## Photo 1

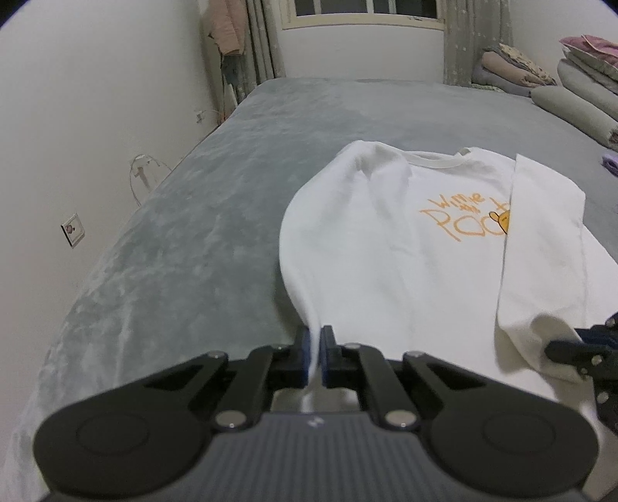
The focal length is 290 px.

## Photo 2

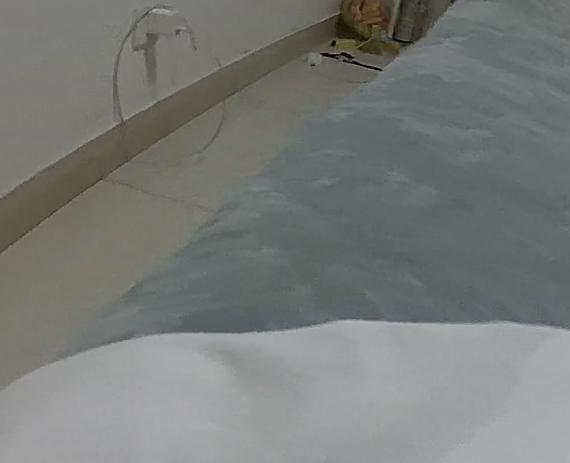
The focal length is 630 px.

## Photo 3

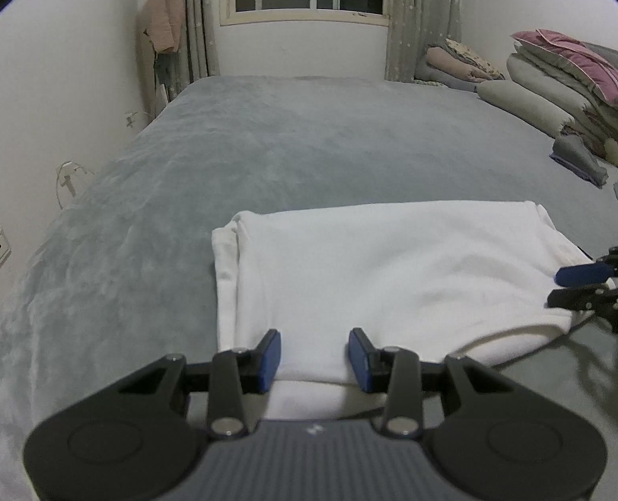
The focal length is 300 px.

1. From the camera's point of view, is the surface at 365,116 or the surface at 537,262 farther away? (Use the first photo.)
The surface at 365,116 is the farther one.
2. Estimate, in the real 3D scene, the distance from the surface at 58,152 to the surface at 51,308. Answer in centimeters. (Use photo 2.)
Best guess: 32.0cm.
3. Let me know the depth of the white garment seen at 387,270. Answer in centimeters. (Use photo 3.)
The white garment seen at 387,270 sits about 18.9cm away.
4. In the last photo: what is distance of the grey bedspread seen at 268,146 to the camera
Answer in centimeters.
About 42.2cm.
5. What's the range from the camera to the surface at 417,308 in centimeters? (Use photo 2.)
24.1cm, roughly.
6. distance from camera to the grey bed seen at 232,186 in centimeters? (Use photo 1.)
35.1cm or so.
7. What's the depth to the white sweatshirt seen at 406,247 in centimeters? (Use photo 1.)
The depth is 22.2cm.
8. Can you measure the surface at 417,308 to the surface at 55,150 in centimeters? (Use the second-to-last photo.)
I get 93.7cm.
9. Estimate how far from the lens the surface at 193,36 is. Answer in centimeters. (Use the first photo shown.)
The camera is 148.2cm from the surface at 193,36.
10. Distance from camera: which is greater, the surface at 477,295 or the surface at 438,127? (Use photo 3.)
The surface at 438,127 is further.
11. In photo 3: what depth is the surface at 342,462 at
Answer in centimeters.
That's 4.6cm.
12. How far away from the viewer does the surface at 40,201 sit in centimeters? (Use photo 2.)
About 102.6cm from the camera.
